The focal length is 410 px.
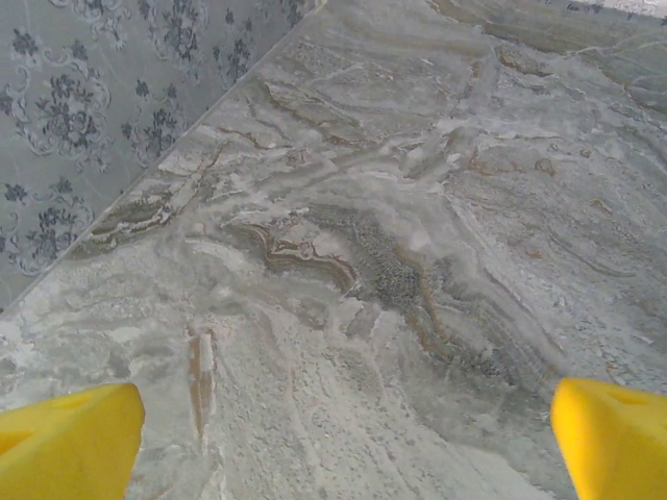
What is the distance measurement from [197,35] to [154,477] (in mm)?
315

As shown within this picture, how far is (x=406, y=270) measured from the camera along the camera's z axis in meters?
0.231

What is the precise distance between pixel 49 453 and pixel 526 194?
10.51 inches

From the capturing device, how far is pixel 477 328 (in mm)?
212

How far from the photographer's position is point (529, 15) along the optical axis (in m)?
0.383

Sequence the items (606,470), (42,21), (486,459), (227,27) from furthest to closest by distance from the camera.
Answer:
(227,27) → (42,21) → (486,459) → (606,470)

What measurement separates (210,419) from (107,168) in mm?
208

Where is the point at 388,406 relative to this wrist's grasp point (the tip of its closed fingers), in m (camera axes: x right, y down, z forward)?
(0.022, 0.038, 0.098)

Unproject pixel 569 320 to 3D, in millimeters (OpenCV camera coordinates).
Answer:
(122, 37, 214)

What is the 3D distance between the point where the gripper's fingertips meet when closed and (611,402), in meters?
0.053

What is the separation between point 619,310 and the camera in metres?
0.216

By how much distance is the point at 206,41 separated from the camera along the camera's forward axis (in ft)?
1.119

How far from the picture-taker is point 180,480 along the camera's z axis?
0.572 ft

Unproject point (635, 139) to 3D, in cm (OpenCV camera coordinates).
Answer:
(21.2, -8.0, 28.9)

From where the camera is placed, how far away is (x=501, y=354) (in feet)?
0.669

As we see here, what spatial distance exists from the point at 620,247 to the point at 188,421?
0.254 meters

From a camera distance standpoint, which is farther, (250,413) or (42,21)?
(42,21)

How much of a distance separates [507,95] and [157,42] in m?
0.267

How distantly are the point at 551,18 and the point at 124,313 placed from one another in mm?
435

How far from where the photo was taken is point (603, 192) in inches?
10.31

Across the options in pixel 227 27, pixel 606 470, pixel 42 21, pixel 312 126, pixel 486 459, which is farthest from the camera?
pixel 227 27

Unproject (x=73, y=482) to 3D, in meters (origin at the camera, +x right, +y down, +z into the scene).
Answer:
(-0.047, 0.041, 0.071)

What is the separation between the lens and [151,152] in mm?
332

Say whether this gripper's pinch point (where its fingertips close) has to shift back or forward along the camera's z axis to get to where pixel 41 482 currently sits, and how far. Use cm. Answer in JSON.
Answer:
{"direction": "back", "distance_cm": 2.9}

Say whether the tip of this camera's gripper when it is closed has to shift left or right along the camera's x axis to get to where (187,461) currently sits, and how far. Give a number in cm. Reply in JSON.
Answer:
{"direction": "left", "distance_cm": 6.8}

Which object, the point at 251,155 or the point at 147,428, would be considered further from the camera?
the point at 251,155

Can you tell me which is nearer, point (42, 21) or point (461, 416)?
point (461, 416)
